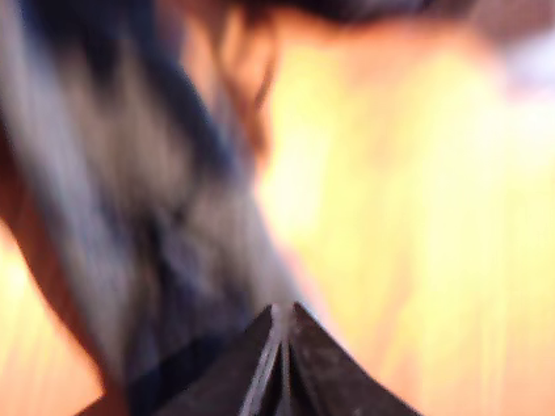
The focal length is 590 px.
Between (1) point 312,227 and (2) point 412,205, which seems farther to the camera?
(2) point 412,205

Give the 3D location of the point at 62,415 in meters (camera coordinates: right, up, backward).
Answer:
(-0.055, -0.053, -0.152)

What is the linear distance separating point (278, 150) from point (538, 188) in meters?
0.129

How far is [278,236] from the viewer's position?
19.2 cm

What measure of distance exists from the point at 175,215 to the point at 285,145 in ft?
0.166

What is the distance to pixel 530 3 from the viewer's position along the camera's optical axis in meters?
0.281

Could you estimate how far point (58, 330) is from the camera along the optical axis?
0.155 m

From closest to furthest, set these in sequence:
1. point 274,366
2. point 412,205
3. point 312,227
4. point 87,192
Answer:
1. point 274,366
2. point 87,192
3. point 312,227
4. point 412,205

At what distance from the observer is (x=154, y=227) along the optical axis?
16.6cm

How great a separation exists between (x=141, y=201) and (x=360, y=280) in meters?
0.083

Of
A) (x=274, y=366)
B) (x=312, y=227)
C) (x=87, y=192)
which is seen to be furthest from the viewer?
(x=312, y=227)

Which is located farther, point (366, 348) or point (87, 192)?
point (366, 348)

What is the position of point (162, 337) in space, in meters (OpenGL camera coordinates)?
(-0.031, -0.036, -0.162)

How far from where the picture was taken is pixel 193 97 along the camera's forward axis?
0.179m

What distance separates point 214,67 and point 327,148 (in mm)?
49

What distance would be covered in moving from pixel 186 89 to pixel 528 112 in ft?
0.539

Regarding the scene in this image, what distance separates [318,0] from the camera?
215mm

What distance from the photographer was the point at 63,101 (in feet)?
0.521

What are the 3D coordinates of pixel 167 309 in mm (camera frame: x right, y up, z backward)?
(-30, -28, -164)

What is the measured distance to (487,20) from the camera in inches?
10.39

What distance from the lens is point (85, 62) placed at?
0.537 ft

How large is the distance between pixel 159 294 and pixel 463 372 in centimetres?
12.2
